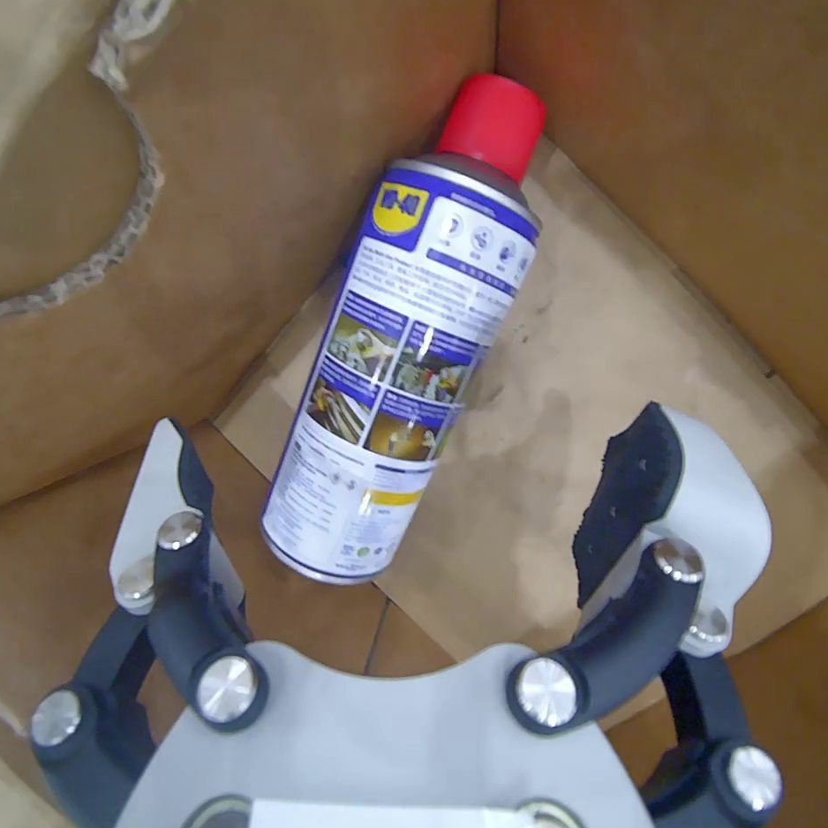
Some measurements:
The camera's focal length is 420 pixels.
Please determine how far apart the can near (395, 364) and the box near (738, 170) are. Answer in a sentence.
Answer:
The straight-line distance between the can and the box is 111mm.
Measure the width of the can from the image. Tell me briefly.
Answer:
The physical width of the can comes out to 58mm.
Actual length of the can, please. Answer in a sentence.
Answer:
The object referred to as the can is roughly 198mm long.
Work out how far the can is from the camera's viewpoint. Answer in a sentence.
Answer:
Relative to the camera, the can sits at a depth of 145mm.
